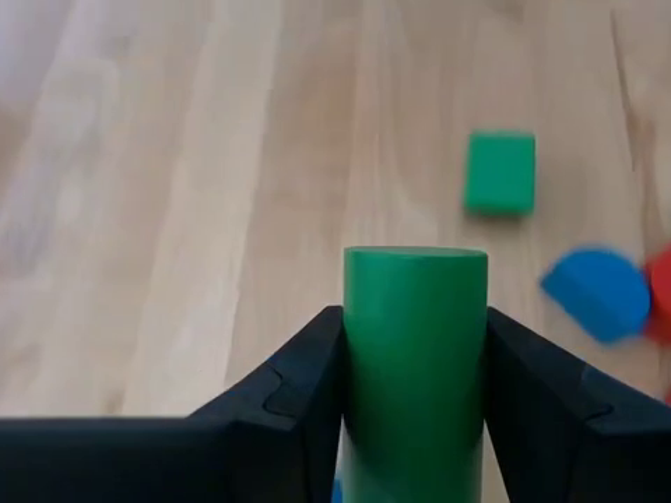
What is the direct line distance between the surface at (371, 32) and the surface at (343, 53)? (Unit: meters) 0.021 m
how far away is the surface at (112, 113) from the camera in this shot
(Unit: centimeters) 26.8 cm
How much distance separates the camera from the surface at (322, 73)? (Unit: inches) 10.1 in
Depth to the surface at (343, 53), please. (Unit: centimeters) 25.8 cm
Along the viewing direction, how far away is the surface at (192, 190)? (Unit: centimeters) 24.2 cm
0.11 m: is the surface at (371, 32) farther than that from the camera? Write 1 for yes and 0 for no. 1
